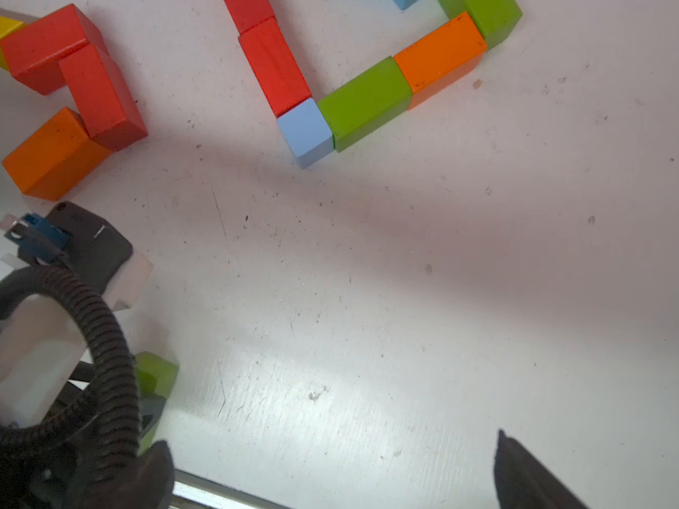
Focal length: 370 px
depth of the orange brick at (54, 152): 26.1 cm.
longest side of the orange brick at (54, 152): 6.1 cm.
